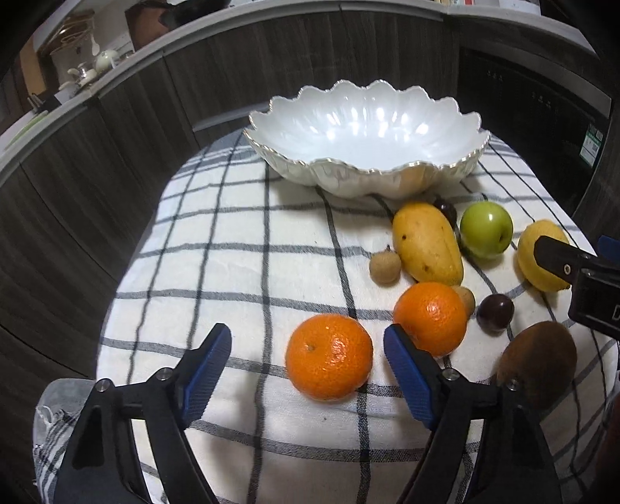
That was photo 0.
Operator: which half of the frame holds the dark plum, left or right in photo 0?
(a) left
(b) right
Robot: (b)
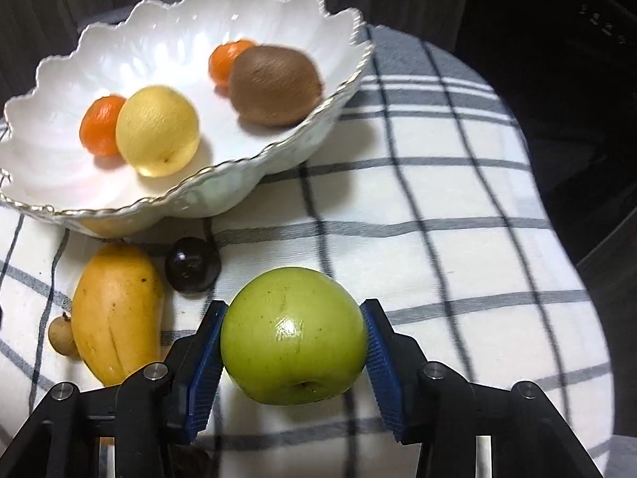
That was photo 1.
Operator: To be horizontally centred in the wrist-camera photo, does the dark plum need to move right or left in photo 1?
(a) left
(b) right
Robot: (b)
